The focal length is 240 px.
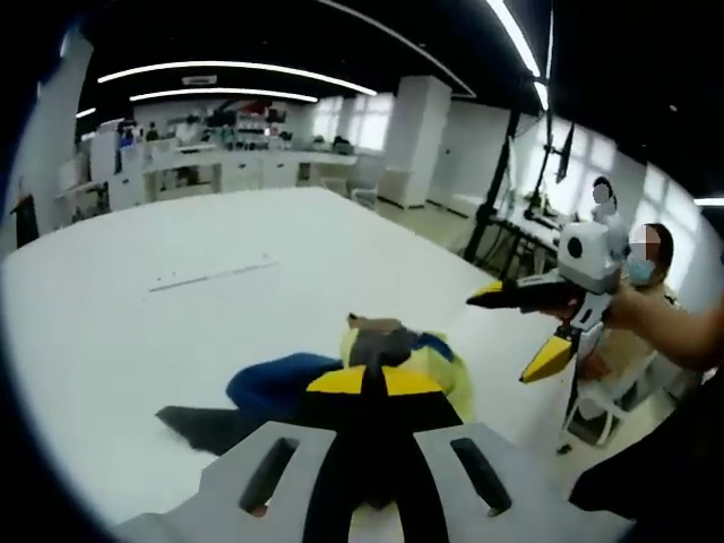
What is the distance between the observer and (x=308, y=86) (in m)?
5.127

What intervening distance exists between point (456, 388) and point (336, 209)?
2.303 feet

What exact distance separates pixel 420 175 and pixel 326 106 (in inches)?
143.34

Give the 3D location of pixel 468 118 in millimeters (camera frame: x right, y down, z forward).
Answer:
(2035, -3081, 4044)

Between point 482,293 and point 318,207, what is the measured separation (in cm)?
66.9

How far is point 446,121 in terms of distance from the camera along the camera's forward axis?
403.7cm

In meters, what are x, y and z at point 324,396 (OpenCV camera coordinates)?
(-0.018, 0.050, 0.081)

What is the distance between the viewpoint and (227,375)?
216mm

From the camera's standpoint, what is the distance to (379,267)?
516mm

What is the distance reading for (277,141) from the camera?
4658mm

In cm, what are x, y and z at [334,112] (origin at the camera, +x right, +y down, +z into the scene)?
(-100.8, -412.1, 548.4)

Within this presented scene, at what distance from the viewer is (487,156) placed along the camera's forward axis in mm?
4013

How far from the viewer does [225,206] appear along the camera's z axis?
2.210ft

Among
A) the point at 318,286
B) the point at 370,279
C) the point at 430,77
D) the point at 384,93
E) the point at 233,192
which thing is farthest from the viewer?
the point at 384,93

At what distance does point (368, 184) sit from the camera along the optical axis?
2.266 meters

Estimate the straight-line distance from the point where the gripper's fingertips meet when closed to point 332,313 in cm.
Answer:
23.8

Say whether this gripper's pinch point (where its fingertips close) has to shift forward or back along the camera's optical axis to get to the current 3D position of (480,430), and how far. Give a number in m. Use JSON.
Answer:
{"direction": "back", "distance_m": 0.070}

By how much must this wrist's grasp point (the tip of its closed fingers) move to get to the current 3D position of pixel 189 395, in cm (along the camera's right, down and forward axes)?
(-19.4, 8.9, 4.9)

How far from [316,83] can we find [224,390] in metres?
6.945

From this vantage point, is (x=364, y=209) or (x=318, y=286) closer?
(x=318, y=286)

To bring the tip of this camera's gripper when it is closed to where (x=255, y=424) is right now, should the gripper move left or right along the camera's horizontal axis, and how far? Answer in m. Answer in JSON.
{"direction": "left", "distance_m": 0.106}

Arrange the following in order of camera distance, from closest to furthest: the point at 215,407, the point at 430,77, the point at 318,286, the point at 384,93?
1. the point at 215,407
2. the point at 318,286
3. the point at 430,77
4. the point at 384,93

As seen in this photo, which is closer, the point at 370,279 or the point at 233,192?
the point at 370,279

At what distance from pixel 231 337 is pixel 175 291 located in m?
0.156

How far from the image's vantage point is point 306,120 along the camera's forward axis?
5.628m

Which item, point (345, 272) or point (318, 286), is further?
point (345, 272)

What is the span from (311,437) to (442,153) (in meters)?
5.473
